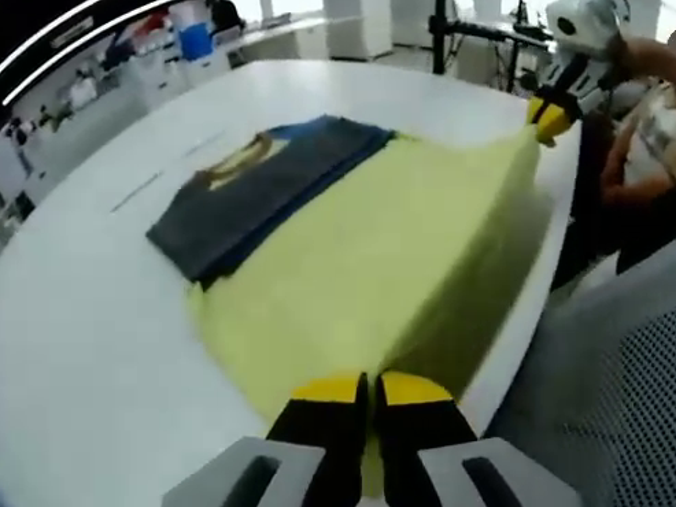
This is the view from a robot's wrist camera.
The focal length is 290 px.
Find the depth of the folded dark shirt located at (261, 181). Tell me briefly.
Approximately 0.337 metres.
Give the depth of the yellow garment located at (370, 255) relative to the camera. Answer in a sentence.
The camera is 0.233 metres from the yellow garment located at (370, 255).
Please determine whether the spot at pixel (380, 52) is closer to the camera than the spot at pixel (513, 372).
No.
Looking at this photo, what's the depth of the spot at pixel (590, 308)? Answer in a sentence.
Its depth is about 0.154 metres.
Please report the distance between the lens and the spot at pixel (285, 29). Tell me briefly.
2.273 metres, roughly.
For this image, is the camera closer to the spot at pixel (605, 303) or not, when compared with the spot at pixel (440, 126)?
Yes.
